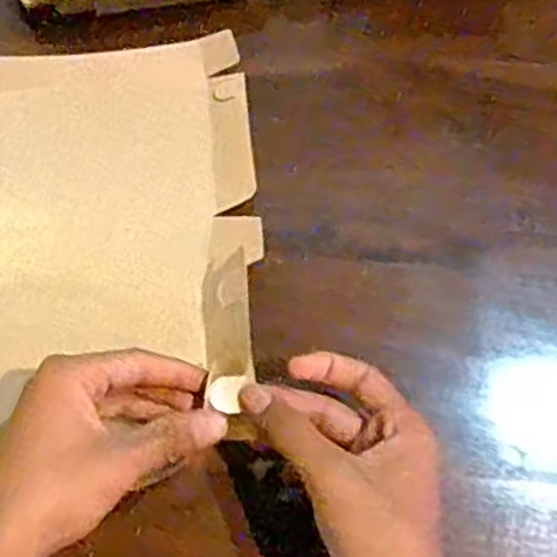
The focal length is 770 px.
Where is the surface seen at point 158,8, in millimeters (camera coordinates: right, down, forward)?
(-89, -200, 544)

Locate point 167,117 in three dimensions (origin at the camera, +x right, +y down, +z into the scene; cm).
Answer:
(-7.9, -11.4, 53.0)

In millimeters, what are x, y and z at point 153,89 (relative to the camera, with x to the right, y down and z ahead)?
(-90, -136, 536)

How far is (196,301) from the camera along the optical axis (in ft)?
1.59

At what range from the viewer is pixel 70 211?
0.51m

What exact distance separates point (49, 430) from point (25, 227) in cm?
19.2

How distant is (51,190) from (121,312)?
0.10m

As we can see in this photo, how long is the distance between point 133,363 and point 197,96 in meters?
0.22

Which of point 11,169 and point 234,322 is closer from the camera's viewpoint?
point 234,322

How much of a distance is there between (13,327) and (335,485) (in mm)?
226

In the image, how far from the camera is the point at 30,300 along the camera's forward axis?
49.1 centimetres

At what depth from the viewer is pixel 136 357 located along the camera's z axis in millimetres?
400

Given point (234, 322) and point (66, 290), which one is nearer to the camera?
point (234, 322)

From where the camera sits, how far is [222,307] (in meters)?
0.45

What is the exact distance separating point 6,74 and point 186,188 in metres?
0.17

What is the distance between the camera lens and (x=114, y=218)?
512mm

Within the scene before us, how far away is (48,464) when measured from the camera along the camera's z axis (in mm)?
348

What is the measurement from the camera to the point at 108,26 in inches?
21.38

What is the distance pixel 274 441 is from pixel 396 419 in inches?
2.47

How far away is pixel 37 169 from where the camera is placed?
0.52 metres

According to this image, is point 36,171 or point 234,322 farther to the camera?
point 36,171
